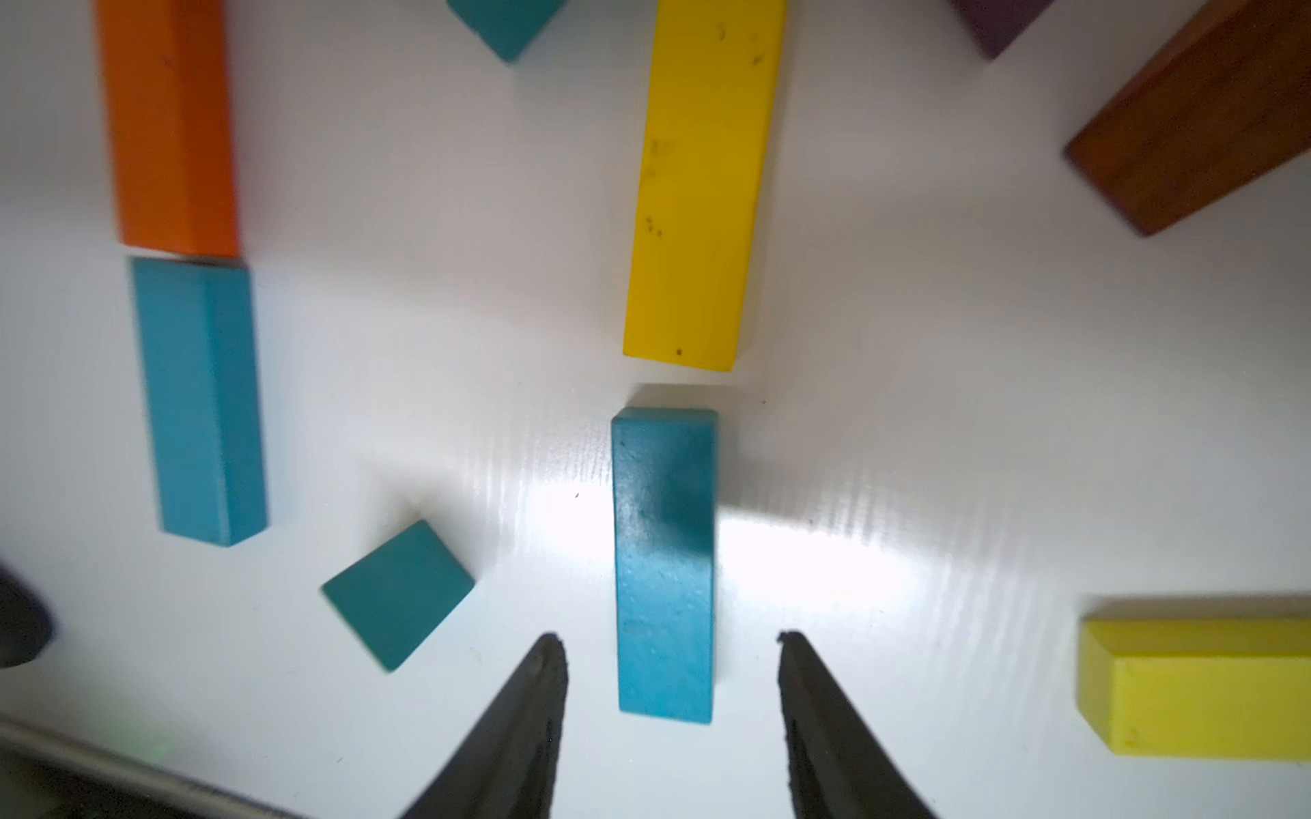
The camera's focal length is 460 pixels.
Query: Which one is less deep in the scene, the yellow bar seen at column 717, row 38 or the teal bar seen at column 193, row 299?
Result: That would be the yellow bar.
